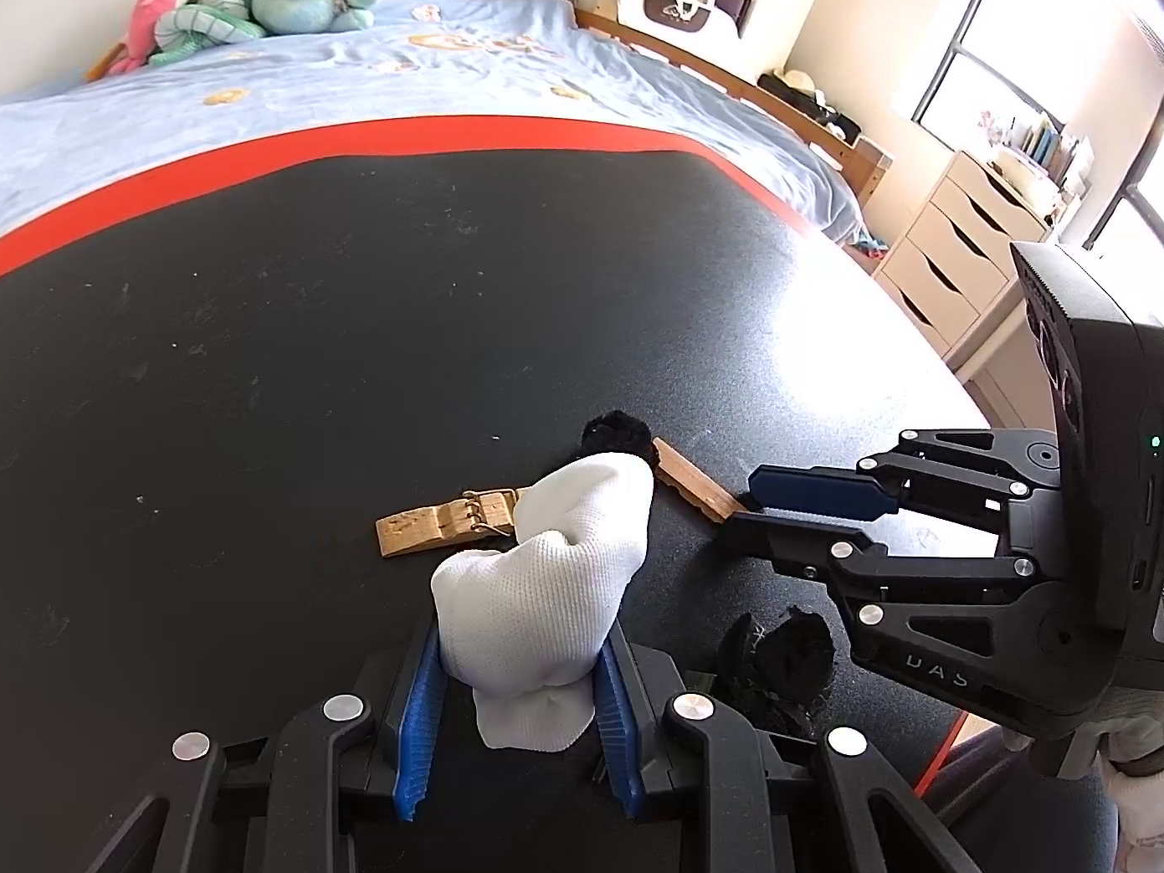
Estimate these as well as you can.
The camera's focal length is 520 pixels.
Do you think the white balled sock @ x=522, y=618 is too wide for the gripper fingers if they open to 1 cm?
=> yes
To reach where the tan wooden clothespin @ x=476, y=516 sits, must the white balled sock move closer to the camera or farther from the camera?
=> farther
